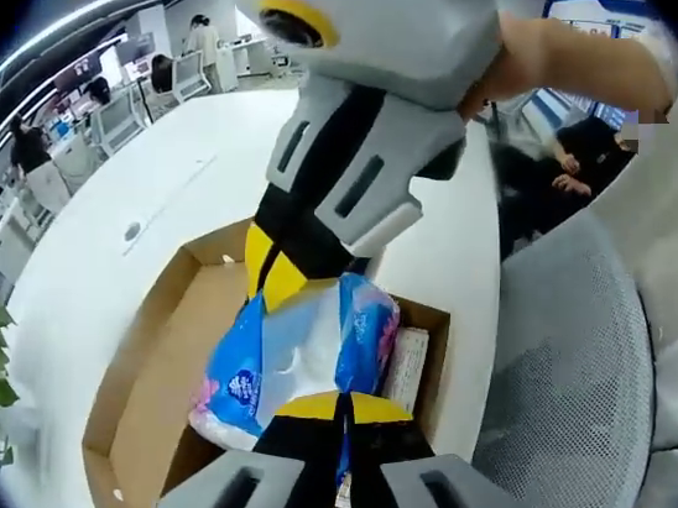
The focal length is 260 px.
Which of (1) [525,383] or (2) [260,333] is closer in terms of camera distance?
(2) [260,333]

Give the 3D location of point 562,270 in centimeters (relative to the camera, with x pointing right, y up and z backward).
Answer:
(26.1, -1.3, -22.2)

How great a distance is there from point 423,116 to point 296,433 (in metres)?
0.11

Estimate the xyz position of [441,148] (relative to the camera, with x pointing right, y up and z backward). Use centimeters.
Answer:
(3.4, 3.6, -7.8)

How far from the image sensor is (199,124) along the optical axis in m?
0.64

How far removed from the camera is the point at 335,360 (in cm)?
12.5

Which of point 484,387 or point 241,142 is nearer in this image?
point 484,387

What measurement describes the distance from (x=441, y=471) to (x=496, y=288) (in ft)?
1.00

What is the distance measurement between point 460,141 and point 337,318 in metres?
0.10

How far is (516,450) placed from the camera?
164mm

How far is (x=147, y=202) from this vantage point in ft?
1.39

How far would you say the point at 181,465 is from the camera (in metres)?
0.12

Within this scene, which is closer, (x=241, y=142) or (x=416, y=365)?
(x=416, y=365)

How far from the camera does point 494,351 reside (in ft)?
0.80

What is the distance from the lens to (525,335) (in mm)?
242

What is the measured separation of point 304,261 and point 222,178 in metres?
0.42

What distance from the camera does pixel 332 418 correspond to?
7.8 centimetres

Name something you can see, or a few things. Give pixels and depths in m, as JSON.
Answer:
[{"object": "blue tissue pack", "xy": [297, 351], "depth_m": 0.127}]
